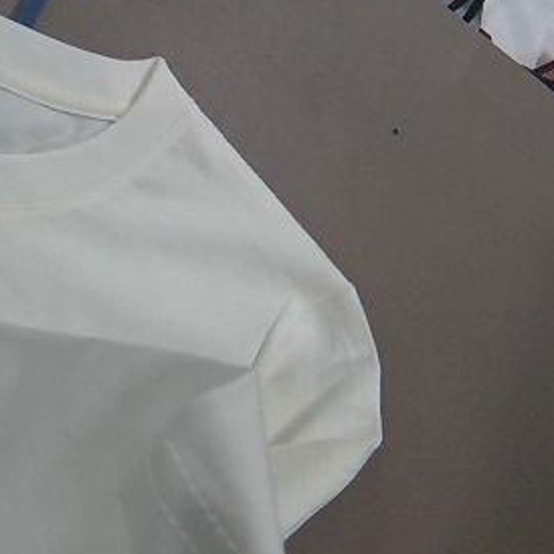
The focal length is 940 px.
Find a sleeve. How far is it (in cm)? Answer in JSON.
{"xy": [316, 364], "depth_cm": 43.9}
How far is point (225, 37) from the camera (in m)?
0.433
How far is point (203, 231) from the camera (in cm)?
41.9
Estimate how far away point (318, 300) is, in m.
0.444
